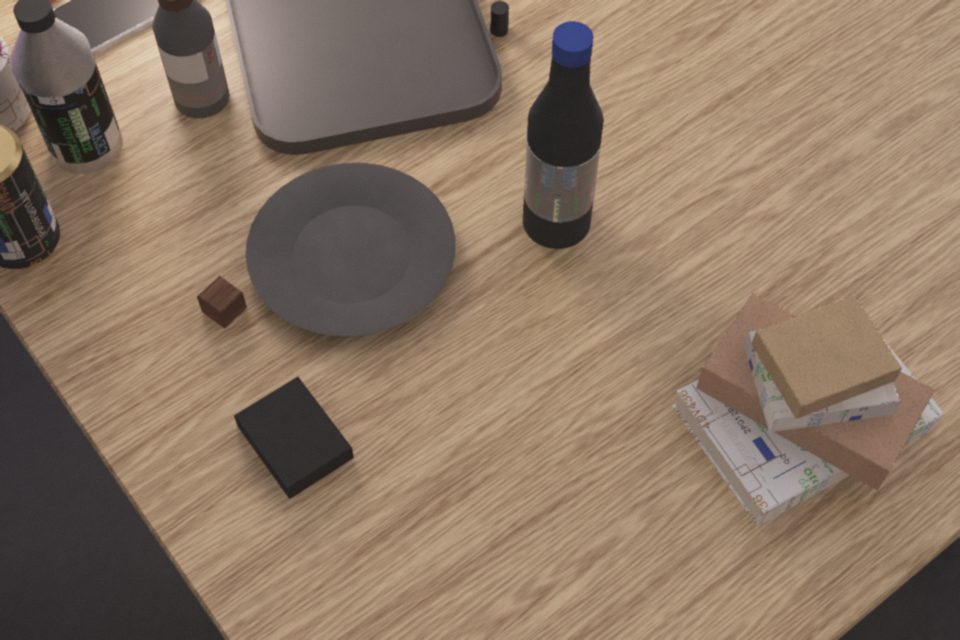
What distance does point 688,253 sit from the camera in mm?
1149

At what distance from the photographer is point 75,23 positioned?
1274mm

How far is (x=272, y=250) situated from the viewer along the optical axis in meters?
1.136

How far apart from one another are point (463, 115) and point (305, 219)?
0.178m

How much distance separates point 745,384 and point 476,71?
423 mm

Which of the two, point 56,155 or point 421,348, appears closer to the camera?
point 421,348

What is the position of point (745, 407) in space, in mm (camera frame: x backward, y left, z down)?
(-1027, -205, 68)

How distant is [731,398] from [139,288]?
0.501 metres

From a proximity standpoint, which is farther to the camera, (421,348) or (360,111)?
(360,111)

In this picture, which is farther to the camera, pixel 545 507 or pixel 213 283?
pixel 213 283

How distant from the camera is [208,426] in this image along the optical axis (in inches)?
41.80

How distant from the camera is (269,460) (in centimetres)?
102.4

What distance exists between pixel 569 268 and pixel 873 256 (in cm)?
26.3

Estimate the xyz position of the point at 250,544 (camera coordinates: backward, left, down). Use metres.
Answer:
(-1.010, 0.174, 0.170)

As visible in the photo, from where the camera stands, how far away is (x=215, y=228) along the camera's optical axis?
1.161 meters

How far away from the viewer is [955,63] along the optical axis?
4.141 ft

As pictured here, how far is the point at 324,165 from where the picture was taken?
47.14 inches
